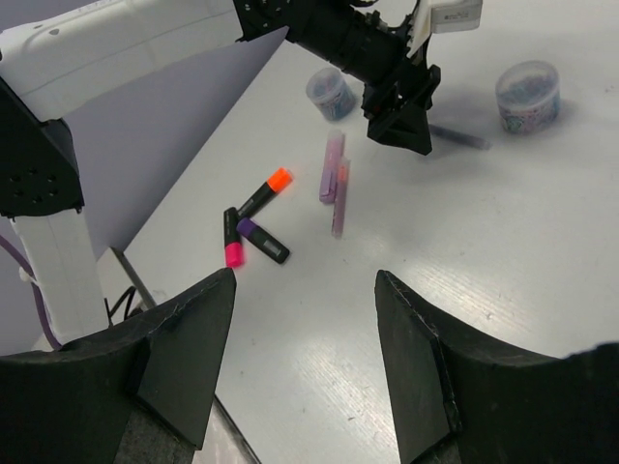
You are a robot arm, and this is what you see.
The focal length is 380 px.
Q: Could you estimate how far point column 575, row 286 is from the camera? A rough figure will do.
A: The camera sees point column 575, row 286 at a depth of 0.34 m.
Q: Which is further off, point column 337, row 333 or point column 152, row 166?
A: From the camera's viewpoint, the farther of point column 337, row 333 and point column 152, row 166 is point column 152, row 166.
Q: Estimate, in the real 3D scene, the distance from point column 575, row 286 to point column 152, row 166. A rough figure will do.
A: The 3D distance between point column 575, row 286 and point column 152, row 166 comes to 0.71 m.
Q: By what amount is point column 194, row 186 deeper than point column 456, row 277? A rough figure will do.
A: Behind point column 456, row 277, at a greater camera distance, sits point column 194, row 186, by 0.31 m.
Q: Distance between point column 456, row 277 and point column 600, row 114 please
A rough figure will do.
A: The actual distance between point column 456, row 277 and point column 600, row 114 is close to 0.23 m.
Q: From this vantage point, how far off is point column 482, row 271? A rough figure will do.
A: The z-distance from the camera to point column 482, row 271 is 0.39 m.
